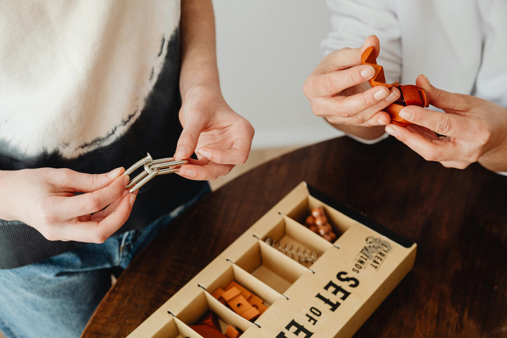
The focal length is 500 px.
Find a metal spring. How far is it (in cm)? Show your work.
Pixel: (294, 252)
Opposite edges: (264, 240), (316, 260)
Apparent size = sqrt((316 - 264)**2 + (260 - 240)**2) = 56 px
Real size ~ 5.6 cm
Distance = focal length * real size / apparent size = 500 * 5.6 / 56 = 50.0 cm
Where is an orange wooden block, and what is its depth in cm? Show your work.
Pixel: (377, 68)
Opposite edges: (365, 49), (388, 87)
Apparent size = sqrt((388 - 365)**2 + (87 - 49)**2) = 44 px
Real size ~ 4.0 cm
Distance = focal length * real size / apparent size = 500 * 4.0 / 44 = 45.5 cm
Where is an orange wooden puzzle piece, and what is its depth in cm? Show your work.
Pixel: (404, 90)
Opposite edges: (363, 52), (409, 124)
Apparent size = sqrt((409 - 363)**2 + (124 - 52)**2) = 85 px
Real size ~ 7.8 cm
Distance = focal length * real size / apparent size = 500 * 7.8 / 85 = 45.9 cm
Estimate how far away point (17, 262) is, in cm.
46.5
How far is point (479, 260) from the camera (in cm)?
49.7
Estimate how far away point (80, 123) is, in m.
0.45
